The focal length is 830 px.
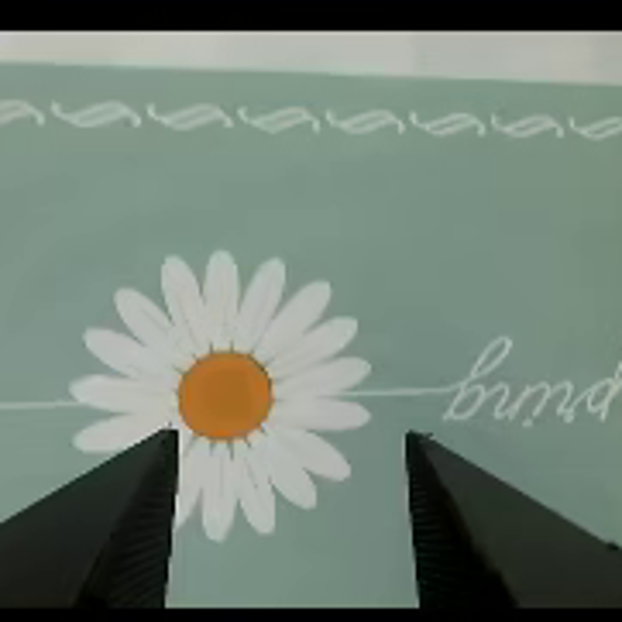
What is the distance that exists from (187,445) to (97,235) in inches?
3.53

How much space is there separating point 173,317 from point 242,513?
0.087 meters

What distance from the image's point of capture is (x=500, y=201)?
34.9cm

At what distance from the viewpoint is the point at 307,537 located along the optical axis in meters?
0.348

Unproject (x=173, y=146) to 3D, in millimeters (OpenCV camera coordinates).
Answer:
(-53, -63, 318)

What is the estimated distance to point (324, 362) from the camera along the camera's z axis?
0.340m

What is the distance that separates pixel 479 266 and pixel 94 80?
17.1 cm

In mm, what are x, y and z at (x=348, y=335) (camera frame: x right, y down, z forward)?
(16, 10, 341)

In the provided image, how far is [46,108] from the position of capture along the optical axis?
0.306 m

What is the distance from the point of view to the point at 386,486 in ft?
1.158

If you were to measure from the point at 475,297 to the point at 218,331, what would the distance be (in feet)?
0.362

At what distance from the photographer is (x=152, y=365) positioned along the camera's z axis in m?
0.324

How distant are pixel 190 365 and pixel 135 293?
0.117 feet

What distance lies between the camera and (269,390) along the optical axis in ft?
1.103

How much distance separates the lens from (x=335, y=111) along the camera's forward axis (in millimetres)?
330

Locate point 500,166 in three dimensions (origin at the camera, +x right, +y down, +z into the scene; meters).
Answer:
(0.079, -0.060, 0.348)

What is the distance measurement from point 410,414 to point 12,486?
0.164 m

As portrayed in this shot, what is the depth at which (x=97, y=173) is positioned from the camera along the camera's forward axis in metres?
0.313
